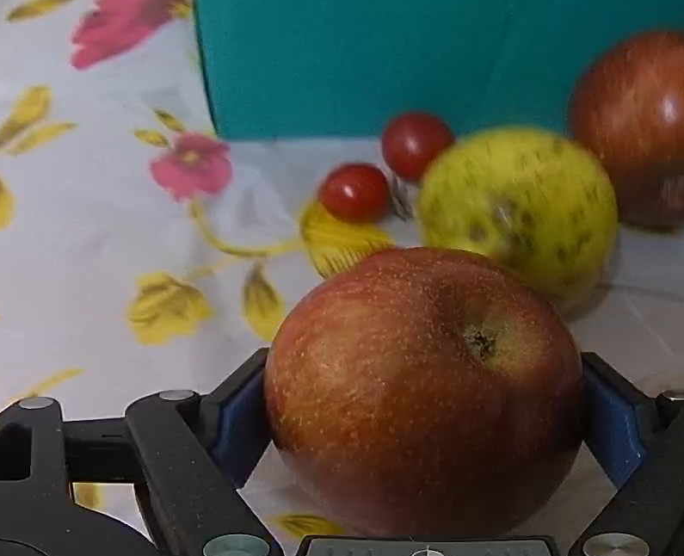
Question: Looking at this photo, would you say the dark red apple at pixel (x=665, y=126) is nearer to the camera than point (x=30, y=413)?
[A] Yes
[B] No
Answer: [B]

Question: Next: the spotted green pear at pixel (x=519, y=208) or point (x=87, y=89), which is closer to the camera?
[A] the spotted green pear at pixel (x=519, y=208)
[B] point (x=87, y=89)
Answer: [A]

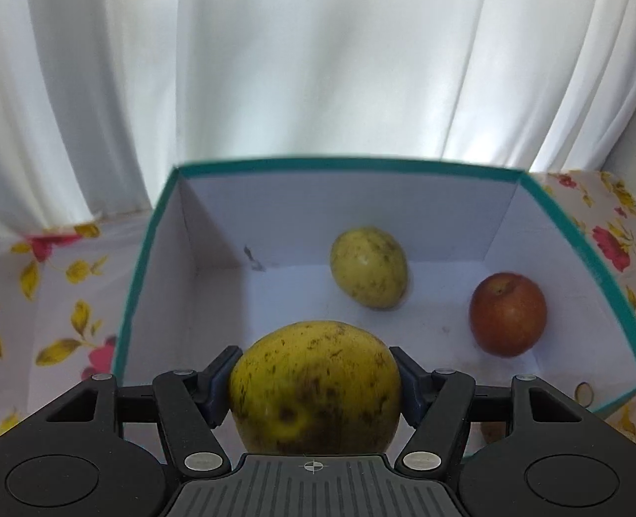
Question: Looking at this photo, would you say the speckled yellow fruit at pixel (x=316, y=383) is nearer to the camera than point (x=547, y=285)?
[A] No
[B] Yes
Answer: [B]

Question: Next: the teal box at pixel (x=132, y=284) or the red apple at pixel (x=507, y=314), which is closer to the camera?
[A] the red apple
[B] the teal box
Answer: [B]

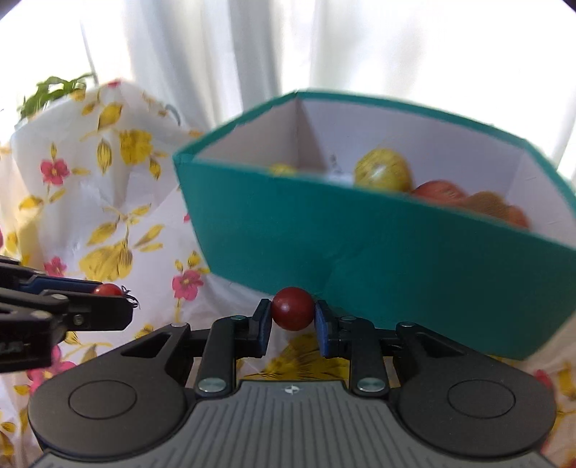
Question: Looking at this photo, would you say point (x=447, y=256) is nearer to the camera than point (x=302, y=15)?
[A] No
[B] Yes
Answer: [B]

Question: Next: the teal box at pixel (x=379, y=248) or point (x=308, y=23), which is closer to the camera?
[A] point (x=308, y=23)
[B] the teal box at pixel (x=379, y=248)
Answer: [B]

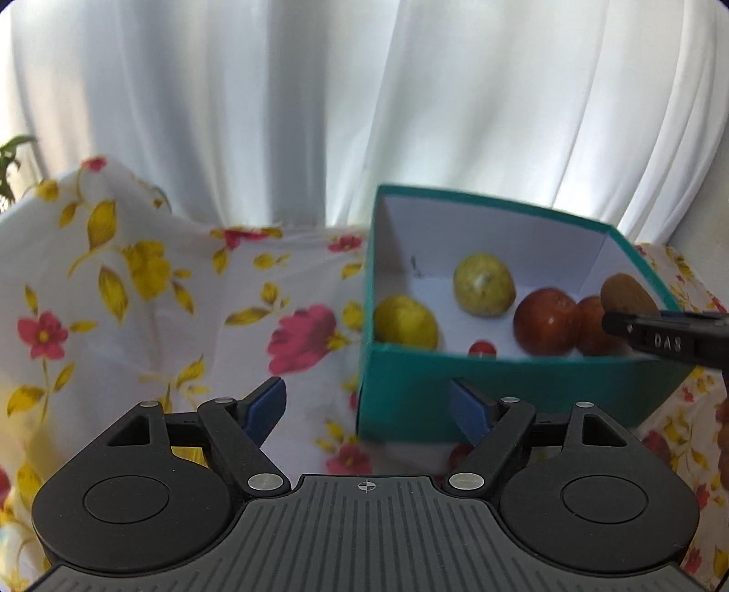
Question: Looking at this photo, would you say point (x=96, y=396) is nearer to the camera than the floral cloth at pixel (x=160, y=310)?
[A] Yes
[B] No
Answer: [A]

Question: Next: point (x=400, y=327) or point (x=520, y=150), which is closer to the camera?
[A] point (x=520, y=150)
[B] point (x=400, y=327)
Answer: [B]

